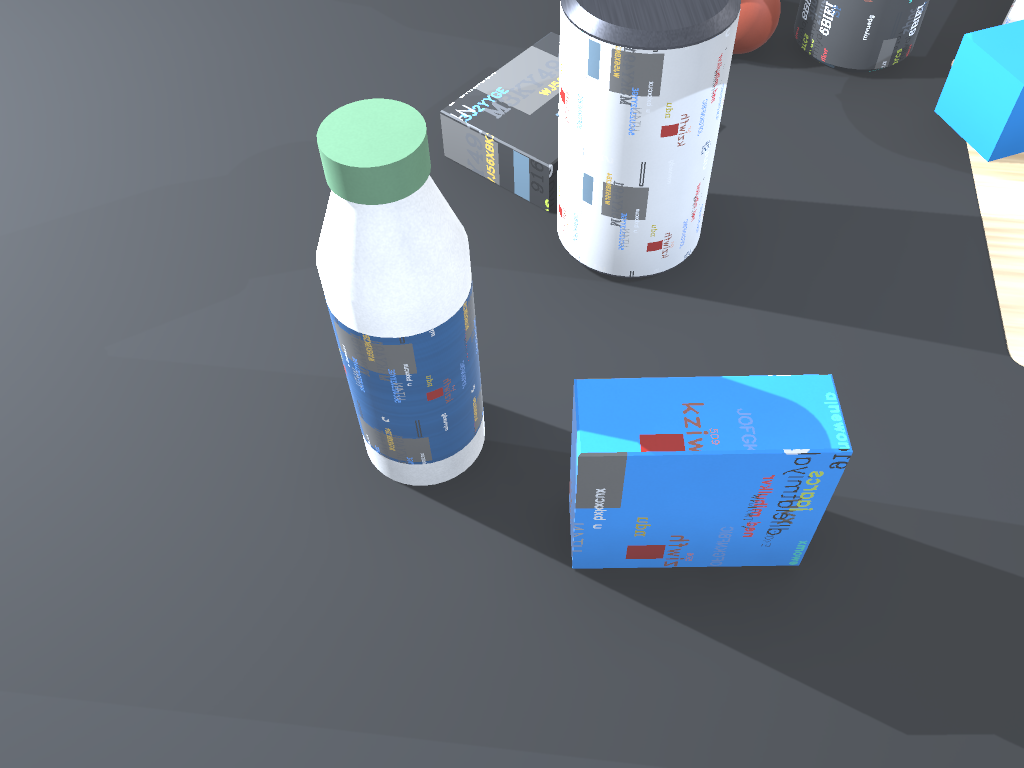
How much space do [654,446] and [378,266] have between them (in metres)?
0.096

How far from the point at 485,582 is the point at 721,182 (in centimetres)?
23.9

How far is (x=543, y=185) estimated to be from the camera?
43.7 cm

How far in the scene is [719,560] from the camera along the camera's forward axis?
32.8 centimetres

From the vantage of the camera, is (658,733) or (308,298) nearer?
(658,733)

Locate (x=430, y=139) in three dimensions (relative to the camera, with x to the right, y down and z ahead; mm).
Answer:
(-42, -127, 484)

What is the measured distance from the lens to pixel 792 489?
0.290 metres

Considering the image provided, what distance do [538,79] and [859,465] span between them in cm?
24.4

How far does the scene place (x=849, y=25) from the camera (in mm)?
484

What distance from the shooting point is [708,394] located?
0.940 feet

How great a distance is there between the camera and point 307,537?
1.129 feet

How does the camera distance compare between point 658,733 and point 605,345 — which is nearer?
point 658,733

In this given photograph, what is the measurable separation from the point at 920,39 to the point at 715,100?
0.245 m

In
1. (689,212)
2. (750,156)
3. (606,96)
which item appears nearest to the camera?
(606,96)

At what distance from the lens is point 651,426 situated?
0.918ft

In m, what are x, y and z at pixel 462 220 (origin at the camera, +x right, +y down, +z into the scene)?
(-0.024, -0.078, 0.446)

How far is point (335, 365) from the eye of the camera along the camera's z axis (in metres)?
0.394
